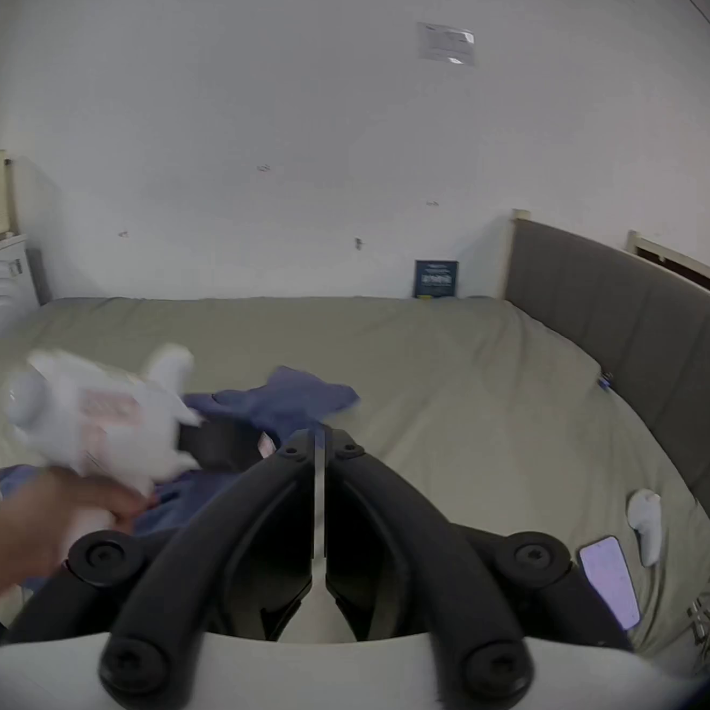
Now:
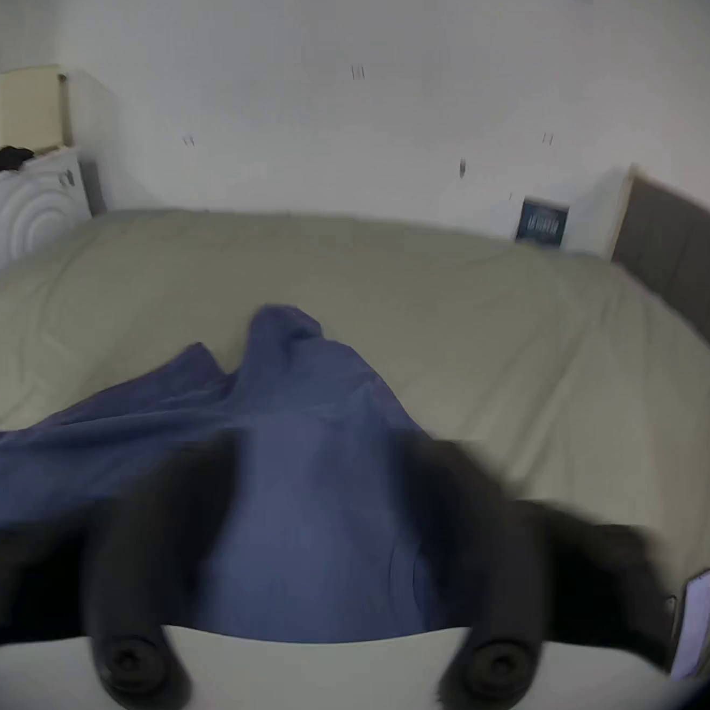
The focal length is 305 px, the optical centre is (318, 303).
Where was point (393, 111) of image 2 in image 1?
[294, 201]
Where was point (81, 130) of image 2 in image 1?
[26, 217]
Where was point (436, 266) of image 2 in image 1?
[333, 335]
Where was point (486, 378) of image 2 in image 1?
[362, 420]
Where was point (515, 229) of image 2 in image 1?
[411, 287]
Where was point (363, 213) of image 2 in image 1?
[277, 291]
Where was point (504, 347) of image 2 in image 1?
[380, 395]
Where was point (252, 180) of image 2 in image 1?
[180, 269]
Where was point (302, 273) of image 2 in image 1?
[224, 354]
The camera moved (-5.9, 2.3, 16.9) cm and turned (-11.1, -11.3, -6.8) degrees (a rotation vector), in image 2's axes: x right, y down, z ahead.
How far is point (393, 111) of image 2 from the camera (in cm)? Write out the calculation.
In image 1: (294, 201)
Lens distortion: too large to triangulate
Depth by eye ≈ 79.9 cm
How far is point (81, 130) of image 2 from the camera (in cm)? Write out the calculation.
In image 1: (26, 217)
Lens distortion: too large to triangulate
Depth by eye ≈ 108.6 cm
